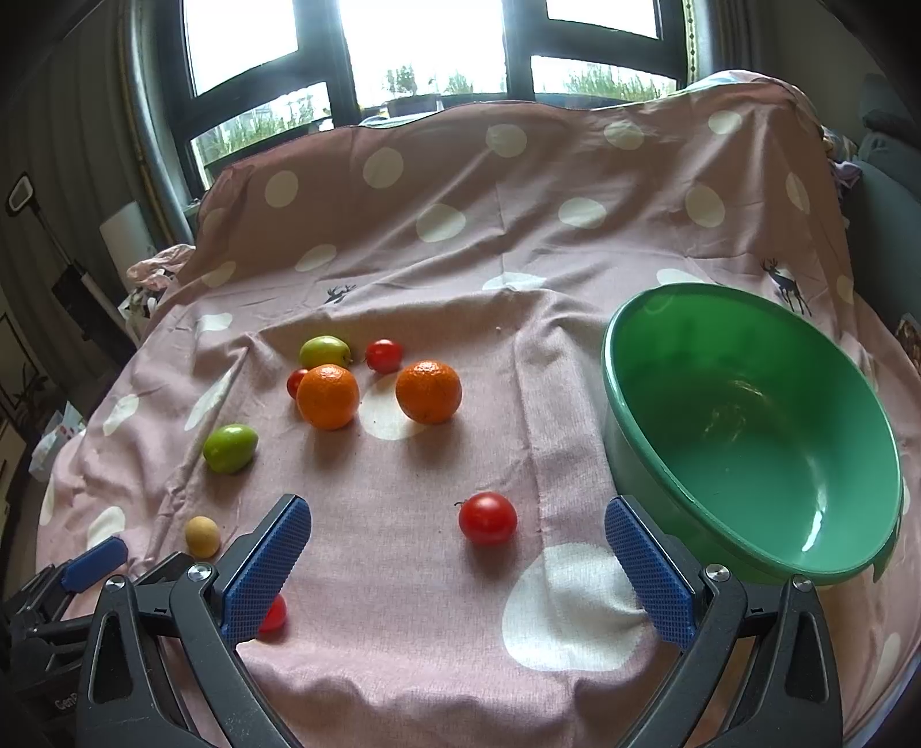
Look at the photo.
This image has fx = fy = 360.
From the image, the width of the red tomato at (487, 518) is estimated at 28 millimeters.
The distance between the lens and the green bowl is 189 millimeters.
